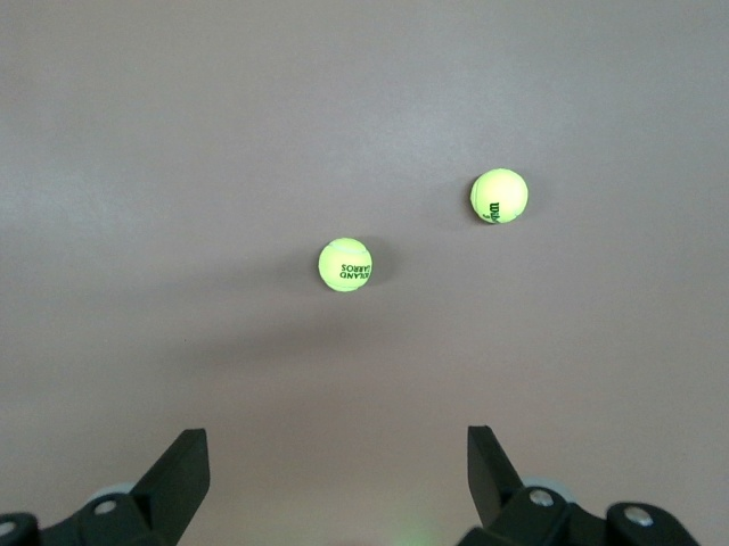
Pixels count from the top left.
Give the depth of the surface at [623, 261] relative to the camera. Measure in cm. Answer in JSON. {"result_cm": 59.6}
depth from camera for the surface at [522, 300]
Measure in cm. Answer in JSON. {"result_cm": 60.9}
Guess how far the surface at [341, 328] is from the lens. Measure in cm. Answer in JSON. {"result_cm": 62.0}
Distance from the surface at [687, 64] to the surface at [341, 328] (cm)? Answer in JSON. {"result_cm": 55.9}
What's the distance to the surface at [572, 188] from the camera position (cm)? Answer in JSON. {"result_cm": 57.9}
